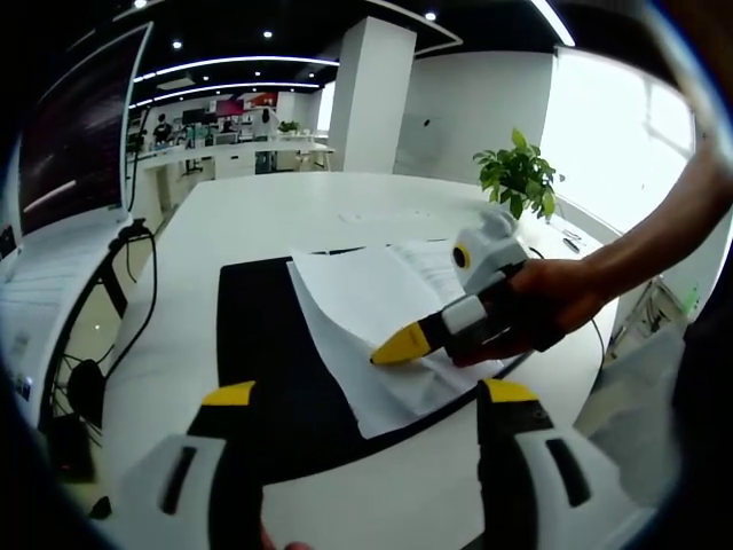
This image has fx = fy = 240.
Work out which of point 289,218 and point 510,257 is closer to the camera. -> Checking point 289,218 against point 510,257, the one with less depth is point 510,257.
the depth at point 436,156? -> The scene depth at point 436,156 is 2.9 meters.
Can you tell how far point 221,157 is from the camera? -> In camera coordinates, point 221,157 has a depth of 1.7 meters.
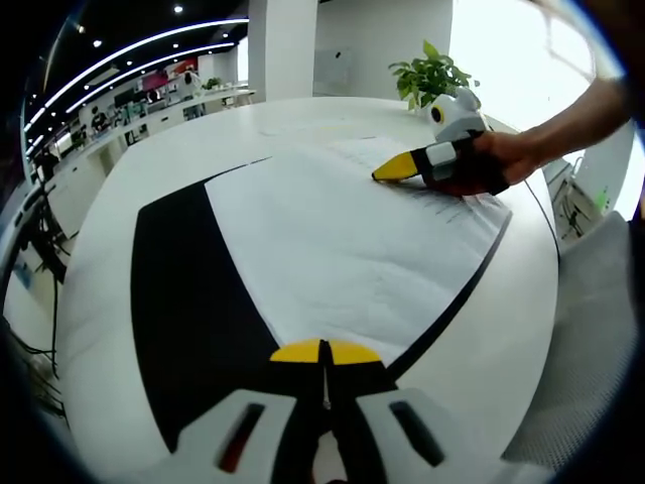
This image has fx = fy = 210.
Work out which of point 489,154 and point 360,104 is closer to the camera. -> Checking point 489,154 against point 360,104, the one with less depth is point 489,154.
the depth at point 221,219? -> The scene depth at point 221,219 is 0.2 meters.
Can you tell how far point 233,199 is from the camera? -> In camera coordinates, point 233,199 has a depth of 0.2 meters.
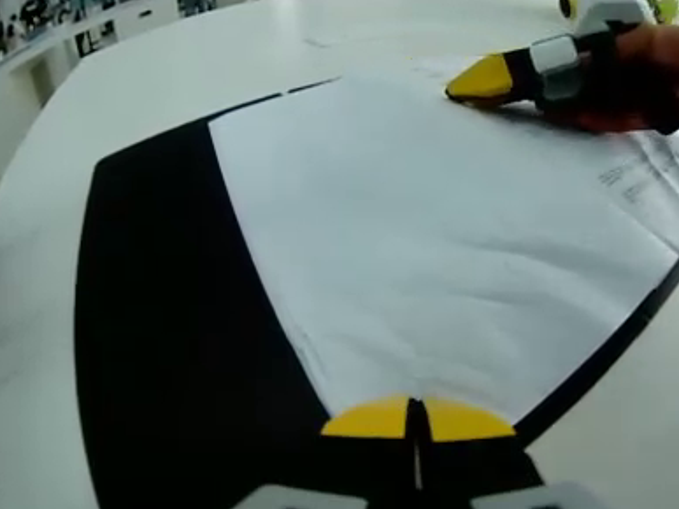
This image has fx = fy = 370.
Work out which of point 293,297 and point 539,408 is closer to the camera. -> Checking point 293,297 against point 539,408, the one with less depth is point 539,408.
the depth at point 565,390? -> The scene depth at point 565,390 is 0.1 meters.
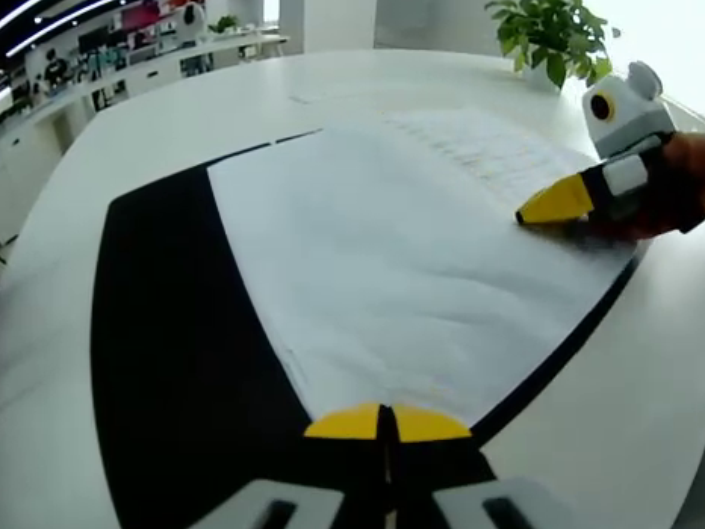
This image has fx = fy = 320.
Work out which of point 622,188 and point 336,139 is closer to the camera. -> Checking point 622,188 against point 336,139, the one with less depth is point 622,188.
the depth at point 309,151? -> The scene depth at point 309,151 is 0.3 meters.
